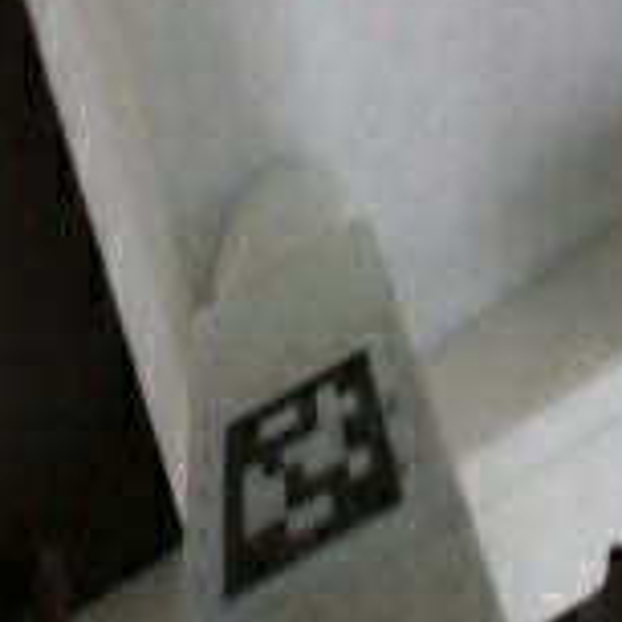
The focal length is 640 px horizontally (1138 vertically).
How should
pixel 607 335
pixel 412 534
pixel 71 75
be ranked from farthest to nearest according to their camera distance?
1. pixel 607 335
2. pixel 71 75
3. pixel 412 534

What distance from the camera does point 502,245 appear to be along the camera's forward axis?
14.1cm

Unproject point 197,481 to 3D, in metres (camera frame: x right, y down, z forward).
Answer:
(-0.015, 0.012, 0.083)

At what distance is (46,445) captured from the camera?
5.54 inches

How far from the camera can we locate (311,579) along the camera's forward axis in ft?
0.22

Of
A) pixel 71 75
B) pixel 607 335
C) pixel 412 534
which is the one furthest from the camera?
pixel 607 335

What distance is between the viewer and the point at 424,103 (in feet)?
0.43

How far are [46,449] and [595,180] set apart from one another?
124mm

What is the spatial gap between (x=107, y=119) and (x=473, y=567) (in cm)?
6.7

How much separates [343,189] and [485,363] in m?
0.04

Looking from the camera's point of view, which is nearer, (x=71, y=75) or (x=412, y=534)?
(x=412, y=534)

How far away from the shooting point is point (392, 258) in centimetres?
13.8

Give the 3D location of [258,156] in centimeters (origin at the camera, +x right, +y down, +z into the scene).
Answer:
(-1.1, -1.8, 13.0)

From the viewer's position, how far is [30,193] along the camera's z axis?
12.7 centimetres

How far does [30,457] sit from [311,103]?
76 mm

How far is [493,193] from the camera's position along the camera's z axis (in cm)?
13.8

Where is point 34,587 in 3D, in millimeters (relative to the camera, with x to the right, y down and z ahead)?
(-33, 18, 76)

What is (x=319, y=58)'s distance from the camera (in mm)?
127

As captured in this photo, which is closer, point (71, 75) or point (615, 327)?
point (71, 75)

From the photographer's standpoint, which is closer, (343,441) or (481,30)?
(343,441)

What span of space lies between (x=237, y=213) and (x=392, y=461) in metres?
0.06

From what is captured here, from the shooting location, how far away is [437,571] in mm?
64
